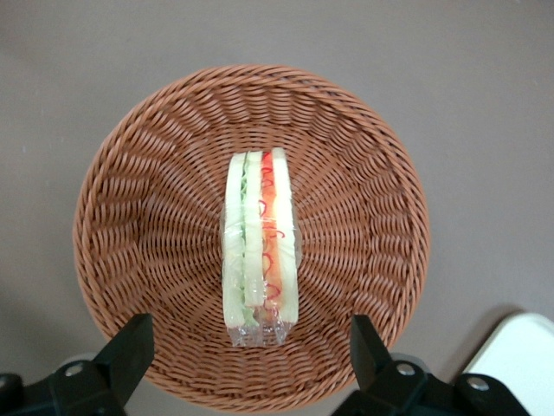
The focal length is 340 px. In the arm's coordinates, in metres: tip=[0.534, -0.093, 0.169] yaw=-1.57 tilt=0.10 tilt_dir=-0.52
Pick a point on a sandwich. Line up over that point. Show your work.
Sandwich: at (260, 251)
Where the gripper would land: (255, 291)
Error right in the picture ≈ 0.003 m
Error up in the picture ≈ 0.021 m
Picture right, in the arm's axes = (cos(yaw), sin(yaw)) = (cos(-1.57), sin(-1.57)) = (0.001, -1.000)
Picture up, in the arm's axes = (-sin(yaw), cos(yaw)) = (1.000, 0.001)
Move = error right * picture right + error up * picture up = 0.003 * (0.001, -1.000) + 0.021 * (1.000, 0.001) = (0.021, -0.003) m
Target = tip + move = (0.534, -0.093) + (0.021, -0.003) = (0.555, -0.096) m
Length of the move = sqrt(0.021^2 + (-0.003)^2) = 0.021 m
Lined up before the move (within 0.02 m)? 0.021 >= 0.02, so no
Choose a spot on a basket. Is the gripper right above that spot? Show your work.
Basket: at (131, 182)
Where the gripper would land: (255, 291)
Error right in the picture ≈ -0.108 m
Error up in the picture ≈ 0.069 m
Picture right, in the arm's axes = (cos(yaw), sin(yaw)) = (cos(-1.57), sin(-1.57)) = (0.001, -1.000)
Picture up, in the arm's axes = (-sin(yaw), cos(yaw)) = (1.000, 0.001)
Move = error right * picture right + error up * picture up = -0.108 * (0.001, -1.000) + 0.069 * (1.000, 0.001) = (0.069, 0.108) m
Target = tip + move = (0.534, -0.093) + (0.069, 0.108) = (0.603, 0.015) m
Length of the move = sqrt(0.069^2 + 0.108^2) = 0.128 m
Lined up (within 0.02 m)? 0.128 >= 0.02, so no
